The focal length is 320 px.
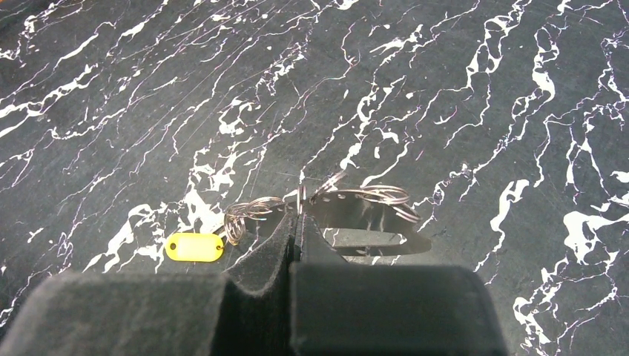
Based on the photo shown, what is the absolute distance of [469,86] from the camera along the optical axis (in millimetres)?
299

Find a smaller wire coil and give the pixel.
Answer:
(248,211)

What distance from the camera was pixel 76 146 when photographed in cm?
31.7

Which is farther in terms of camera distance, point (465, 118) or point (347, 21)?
point (347, 21)

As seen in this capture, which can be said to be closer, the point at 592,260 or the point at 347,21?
the point at 592,260

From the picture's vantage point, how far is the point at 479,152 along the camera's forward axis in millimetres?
273

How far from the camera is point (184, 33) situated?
0.363m

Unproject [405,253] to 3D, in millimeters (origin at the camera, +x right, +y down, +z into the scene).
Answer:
(70, 56, 248)

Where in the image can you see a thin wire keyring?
(367, 195)

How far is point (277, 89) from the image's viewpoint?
319 mm

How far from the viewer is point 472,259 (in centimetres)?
24.1

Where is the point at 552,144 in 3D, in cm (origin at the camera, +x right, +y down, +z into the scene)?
(20.0, -3.1, 26.9)

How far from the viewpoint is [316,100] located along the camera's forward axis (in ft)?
1.016

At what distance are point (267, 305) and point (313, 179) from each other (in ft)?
0.742

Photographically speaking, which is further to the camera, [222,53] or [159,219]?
[222,53]

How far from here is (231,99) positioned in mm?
321

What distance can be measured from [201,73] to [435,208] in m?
0.267

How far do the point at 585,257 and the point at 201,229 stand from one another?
0.974 feet

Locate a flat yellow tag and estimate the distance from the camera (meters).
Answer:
(194, 247), 0.261 meters

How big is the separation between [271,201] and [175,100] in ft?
0.506
